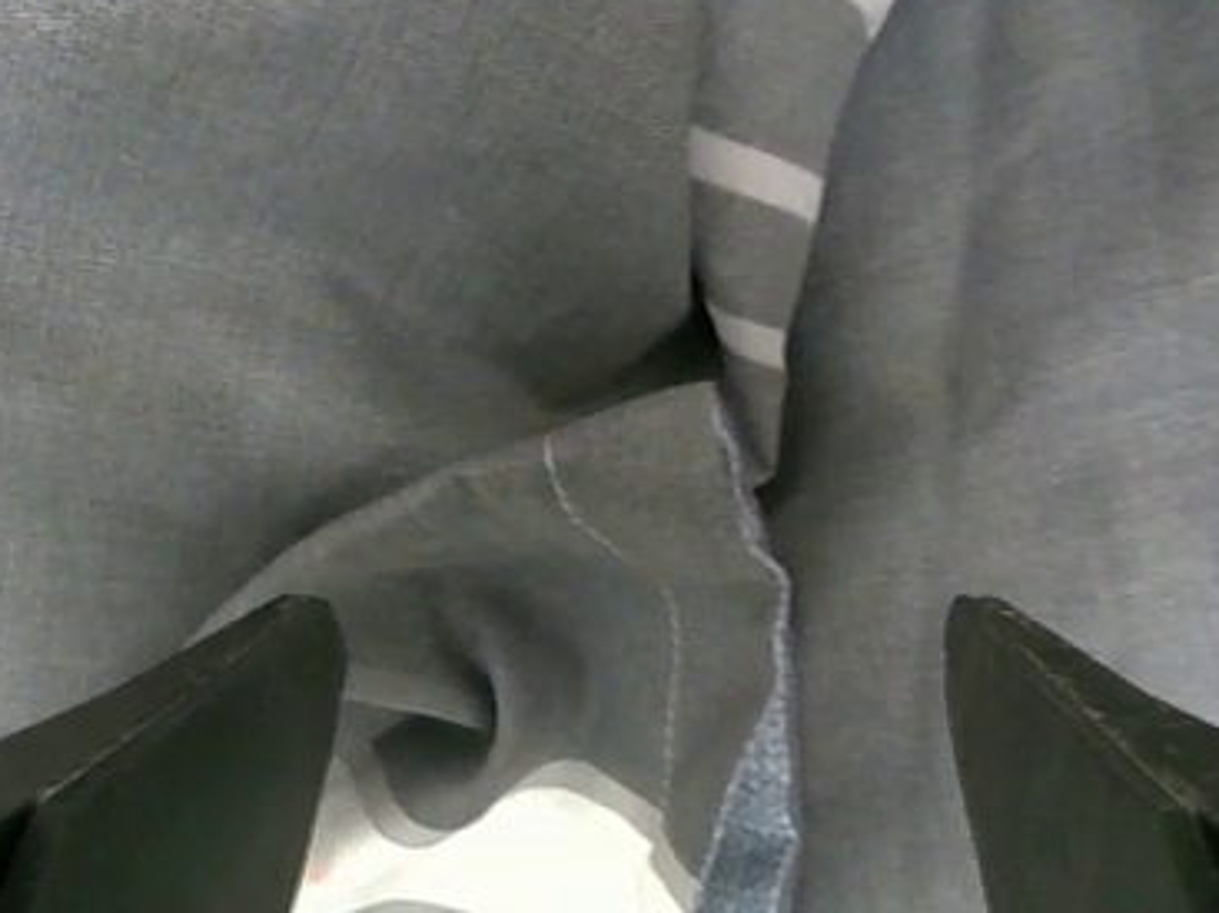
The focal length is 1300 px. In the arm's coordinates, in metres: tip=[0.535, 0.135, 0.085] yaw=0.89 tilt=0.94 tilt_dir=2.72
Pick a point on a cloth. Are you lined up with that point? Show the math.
Cloth: pixel (642, 180)
Going straight down, the gripper lands at: (703, 603)
Offset right in the picture ≈ -0.004 m
Offset up in the picture ≈ 0.054 m
Picture right, in the arm's axes = (cos(yaw), sin(yaw)) = (cos(0.89), sin(0.89)) = (0.629, 0.777)
Picture up, in the arm's axes = (-sin(yaw), cos(yaw)) = (-0.777, 0.629)
Move = offset right × picture right + offset up × picture up = -0.004 × (0.629, 0.777) + 0.054 × (-0.777, 0.629) = (-0.044, 0.031) m
Target = tip + move = (0.535, 0.135) + (-0.044, 0.031) = (0.491, 0.166) m
Length of the move = √((-0.044)² + 0.031²) = 0.054 m
Lined up (within 0.02 m)? 0.054 ≥ 0.02, so no
